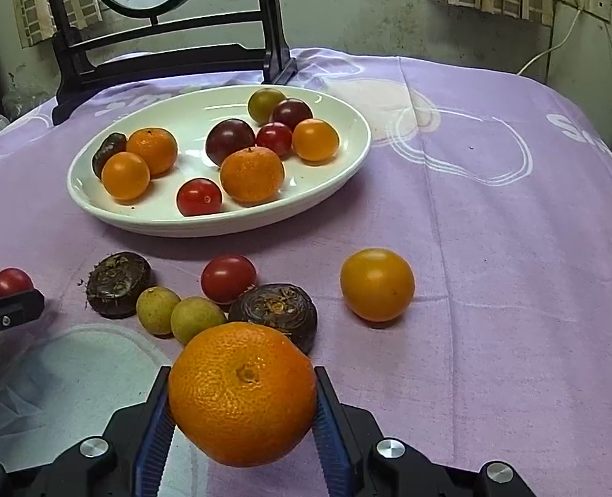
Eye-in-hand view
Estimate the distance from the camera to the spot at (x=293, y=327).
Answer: 17.2 centimeters
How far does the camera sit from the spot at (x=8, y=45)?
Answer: 104.8 centimeters
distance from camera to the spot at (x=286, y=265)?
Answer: 23.1 centimeters
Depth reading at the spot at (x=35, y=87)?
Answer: 118.8 centimeters
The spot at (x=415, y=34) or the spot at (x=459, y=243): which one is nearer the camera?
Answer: the spot at (x=459, y=243)
